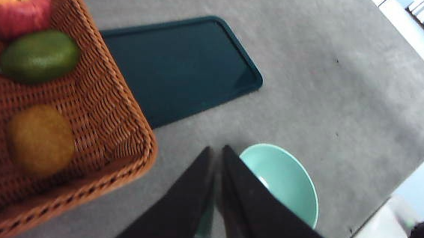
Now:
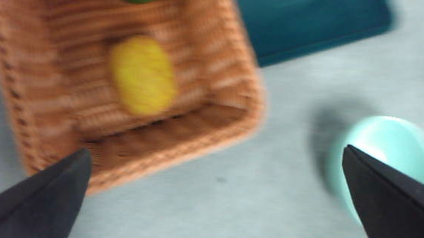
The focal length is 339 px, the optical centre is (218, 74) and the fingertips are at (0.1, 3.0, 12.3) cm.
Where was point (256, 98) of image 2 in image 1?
[147, 140]
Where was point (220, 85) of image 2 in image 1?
[117, 141]
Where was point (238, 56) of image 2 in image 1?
[130, 110]
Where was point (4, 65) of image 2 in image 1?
out of view
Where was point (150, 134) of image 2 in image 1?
[54, 191]
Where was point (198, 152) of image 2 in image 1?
[96, 193]
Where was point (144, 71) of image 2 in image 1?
[43, 130]
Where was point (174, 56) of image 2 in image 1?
[74, 125]
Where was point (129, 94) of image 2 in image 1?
[29, 153]
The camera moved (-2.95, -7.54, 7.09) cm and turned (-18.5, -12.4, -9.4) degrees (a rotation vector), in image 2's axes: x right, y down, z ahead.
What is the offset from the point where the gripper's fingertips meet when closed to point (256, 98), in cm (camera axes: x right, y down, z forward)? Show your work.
Same point in image 1: (147, 140)
Lens distortion: small
With the camera's turn undone = (147, 140) rotated by (18.5, 12.4, 9.4) degrees = (221, 23)
Disparity in y = 23 − 98 = -75 px
Pixels from centre = 23 − 74 = -51 px
Depth = (focal length × move down − pixels from centre × move ahead) ÷ disparity = (339 × (-7.54) − (-51) × 7.09) ÷ (-75) = (-2556.06 − (-361.59)) ÷ (-75) = -2194.47 ÷ (-75) = 29.3 cm
Right of the camera = (x − centre x) × depth ÷ focal length = (256 − 218) × 29.3 ÷ 339 = 3.3 cm
Down from the camera = (y − centre y) × depth ÷ focal length = (98 − 74) × 29.3 ÷ 339 = 2.1 cm
From the fingertips = (right, down, depth) − fingertips = (3.3, 2.1, 29.3) − (0.1, 3.0, 12.3) = (3.2, -0.9, 17.0) cm
Between the fingers? no
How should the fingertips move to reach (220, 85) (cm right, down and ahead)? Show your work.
Same point in image 1: (117, 141)
Lens distortion: small
With the camera's turn undone = (117, 141) rotated by (18.5, 12.4, 9.4) degrees = (193, 19)
Disparity in y = 19 − 85 = -66 px
Pixels from centre = 19 − 74 = -55 px
Depth = (focal length × move down − pixels from centre × move ahead) ÷ disparity = (339 × (-7.54) − (-55) × 7.09) ÷ (-66) = (-2556.06 − (-389.95)) ÷ (-66) = -2166.11 ÷ (-66) = 32.8 cm
Right of the camera = (x − centre x) × depth ÷ focal length = (220 − 218) × 32.8 ÷ 339 = 0.2 cm
Down from the camera = (y − centre y) × depth ÷ focal length = (85 − 74) × 32.8 ÷ 339 = 1.1 cm
From the fingertips = (right, down, depth) − fingertips = (0.2, 1.1, 32.8) − (0.1, 3.0, 12.3) = (0.1, -1.9, 20.5) cm
Between the fingers? no
